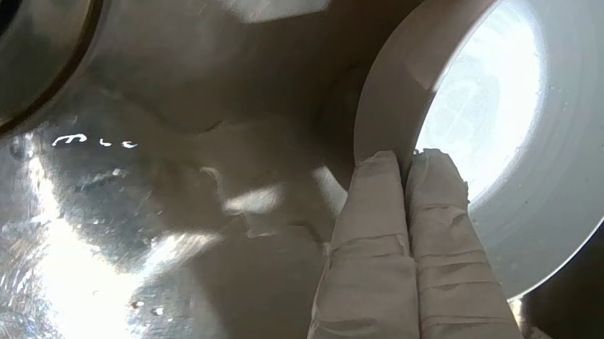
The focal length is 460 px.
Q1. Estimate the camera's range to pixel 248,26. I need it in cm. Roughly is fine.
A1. Estimated at 16 cm.

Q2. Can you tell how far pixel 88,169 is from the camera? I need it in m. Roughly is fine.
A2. I'd say 0.16 m.

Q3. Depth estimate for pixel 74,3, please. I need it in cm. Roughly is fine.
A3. It's 14 cm away.

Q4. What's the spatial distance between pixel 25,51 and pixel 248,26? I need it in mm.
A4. They're about 64 mm apart.

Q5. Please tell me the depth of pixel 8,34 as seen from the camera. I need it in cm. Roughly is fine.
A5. Somewhere near 13 cm.

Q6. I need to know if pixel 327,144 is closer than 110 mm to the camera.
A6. no

